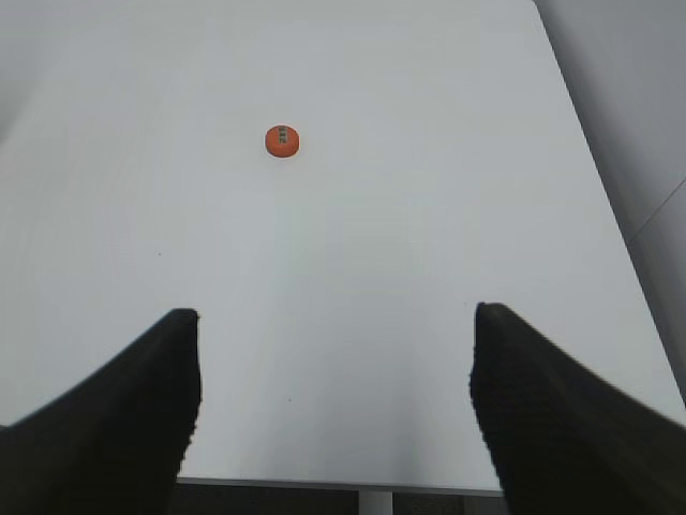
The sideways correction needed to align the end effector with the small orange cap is 4 cm left.
